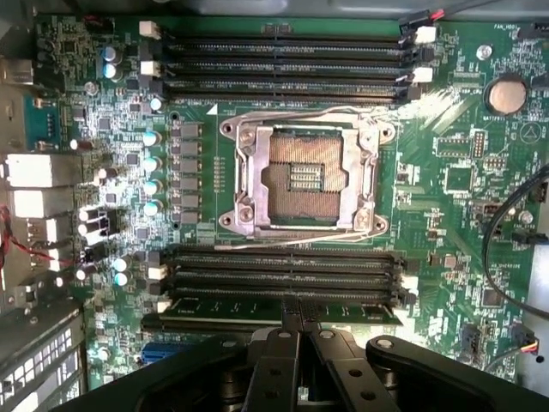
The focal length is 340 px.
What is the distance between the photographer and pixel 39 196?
0.18m

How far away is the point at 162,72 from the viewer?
186 millimetres

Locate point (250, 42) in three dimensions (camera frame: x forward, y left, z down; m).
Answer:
(0.190, 0.013, -0.095)

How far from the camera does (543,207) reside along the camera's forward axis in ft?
0.65

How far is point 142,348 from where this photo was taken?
0.22 metres

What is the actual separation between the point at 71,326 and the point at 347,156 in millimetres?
200

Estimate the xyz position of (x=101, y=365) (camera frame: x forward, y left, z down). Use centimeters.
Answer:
(22.6, 11.7, 10.5)

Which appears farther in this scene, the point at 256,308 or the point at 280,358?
the point at 256,308

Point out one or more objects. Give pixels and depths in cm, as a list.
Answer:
- ram (249, 309): 19.7 cm
- bare CPU socket (306, 176): 20.3 cm

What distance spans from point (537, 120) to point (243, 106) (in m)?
0.17

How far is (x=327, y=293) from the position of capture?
8.30 inches

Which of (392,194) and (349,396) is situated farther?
(392,194)

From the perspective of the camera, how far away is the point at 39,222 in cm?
19.8

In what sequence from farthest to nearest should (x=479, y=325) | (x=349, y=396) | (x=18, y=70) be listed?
(x=479, y=325) → (x=18, y=70) → (x=349, y=396)

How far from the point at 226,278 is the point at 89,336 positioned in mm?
103

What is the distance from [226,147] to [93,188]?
87 mm

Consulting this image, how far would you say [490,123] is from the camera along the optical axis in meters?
0.20

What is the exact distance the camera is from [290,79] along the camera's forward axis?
19.2 cm
